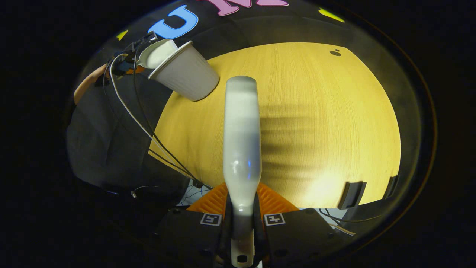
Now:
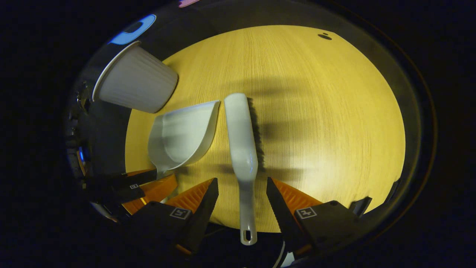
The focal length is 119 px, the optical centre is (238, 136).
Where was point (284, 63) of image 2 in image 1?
[299, 76]
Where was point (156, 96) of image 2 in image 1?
[200, 89]
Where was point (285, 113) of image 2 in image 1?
[295, 110]
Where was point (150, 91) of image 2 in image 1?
[196, 84]
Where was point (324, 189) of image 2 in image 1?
[321, 169]
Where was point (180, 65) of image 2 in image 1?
[221, 69]
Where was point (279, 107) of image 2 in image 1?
[291, 106]
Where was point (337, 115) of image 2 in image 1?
[334, 114]
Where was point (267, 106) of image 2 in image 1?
[283, 105]
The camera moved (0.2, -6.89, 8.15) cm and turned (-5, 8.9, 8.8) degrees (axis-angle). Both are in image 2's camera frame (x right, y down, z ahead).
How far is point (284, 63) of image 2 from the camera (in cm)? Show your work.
In image 1: (299, 76)
Lens distortion: too large to triangulate
Estimated depth ≈ 20.4 cm
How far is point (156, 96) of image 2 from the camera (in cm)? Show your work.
In image 1: (200, 89)
Lens distortion: too large to triangulate
Estimated depth ≈ 25.4 cm
